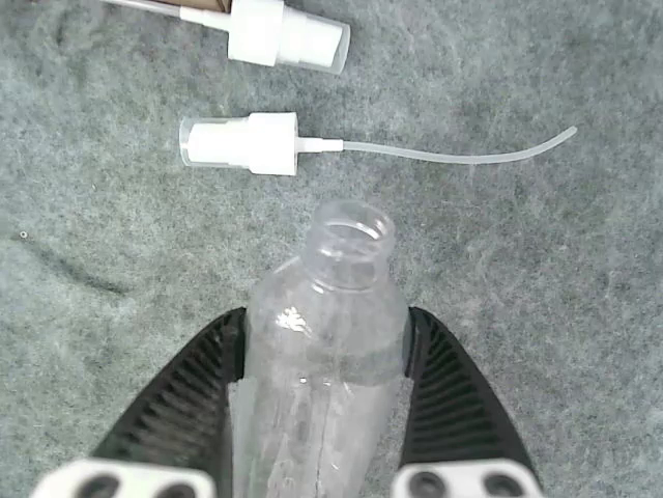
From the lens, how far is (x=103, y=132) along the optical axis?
0.186 meters

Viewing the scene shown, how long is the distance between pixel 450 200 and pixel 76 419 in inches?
7.40

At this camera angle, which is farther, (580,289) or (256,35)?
(580,289)

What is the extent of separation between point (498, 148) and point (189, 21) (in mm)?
135

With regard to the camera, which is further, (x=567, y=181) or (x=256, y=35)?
(x=567, y=181)

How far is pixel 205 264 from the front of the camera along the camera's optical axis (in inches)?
7.76

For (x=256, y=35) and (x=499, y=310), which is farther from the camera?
(x=499, y=310)

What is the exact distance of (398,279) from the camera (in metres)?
0.207

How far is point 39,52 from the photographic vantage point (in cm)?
17.9

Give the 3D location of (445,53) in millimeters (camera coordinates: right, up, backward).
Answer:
(43, 80, -191)

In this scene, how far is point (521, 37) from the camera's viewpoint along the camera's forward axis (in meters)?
0.192

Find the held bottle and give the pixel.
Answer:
[323,385]

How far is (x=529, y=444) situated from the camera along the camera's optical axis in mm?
226

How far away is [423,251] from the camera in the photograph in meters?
0.205

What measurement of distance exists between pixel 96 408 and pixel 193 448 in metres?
0.150

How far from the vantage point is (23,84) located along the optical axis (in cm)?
18.0

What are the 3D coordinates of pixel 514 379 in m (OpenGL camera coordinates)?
(0.081, -0.061, -0.219)

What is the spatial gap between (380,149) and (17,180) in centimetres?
14.7
